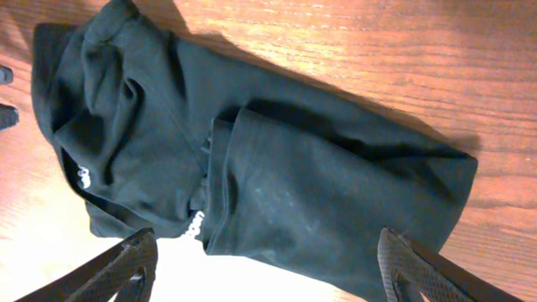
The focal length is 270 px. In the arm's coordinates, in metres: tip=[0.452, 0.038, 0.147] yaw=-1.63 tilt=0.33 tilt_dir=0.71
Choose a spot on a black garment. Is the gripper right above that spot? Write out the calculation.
Black garment: at (310, 173)
Where the gripper would land: (301, 168)
Offset right in the image ≈ 0.007 m
Offset up in the image ≈ -0.004 m
Image right, in the arm's axes = (cos(yaw), sin(yaw)) = (cos(-1.63), sin(-1.63)) = (-0.059, -0.998)
Image up, in the arm's axes = (-sin(yaw), cos(yaw)) = (0.998, -0.059)
Move = offset right × image right + offset up × image up = 0.007 × (-0.059, -0.998) + (-0.004) × (0.998, -0.059) = (-0.004, -0.007) m
New position = tip + move = (0.452, 0.038) + (-0.004, -0.007) = (0.448, 0.031) m
Length of the move = √((-0.004)² + (-0.007)²) = 0.008 m
Lined up (within 0.02 m)? 0.008 < 0.02, so yes
